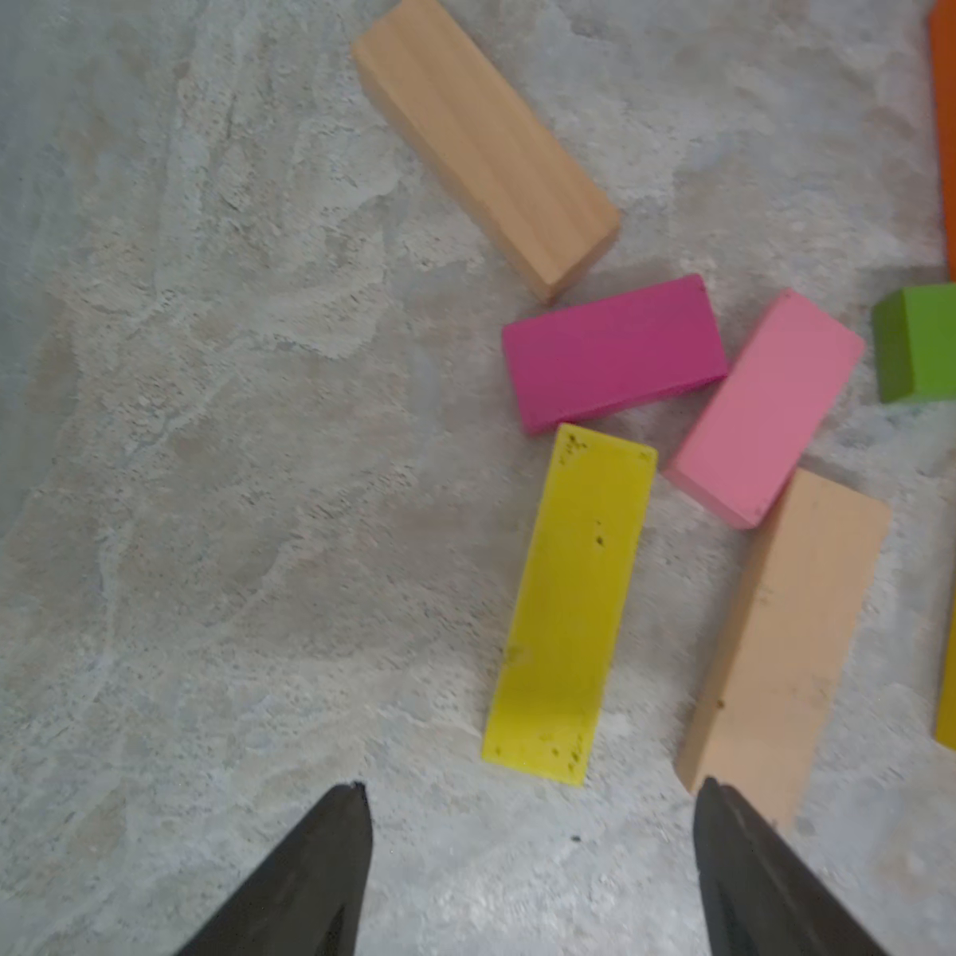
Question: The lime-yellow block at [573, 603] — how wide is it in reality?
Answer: 28 mm.

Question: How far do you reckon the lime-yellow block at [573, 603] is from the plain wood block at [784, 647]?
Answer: 57 mm.

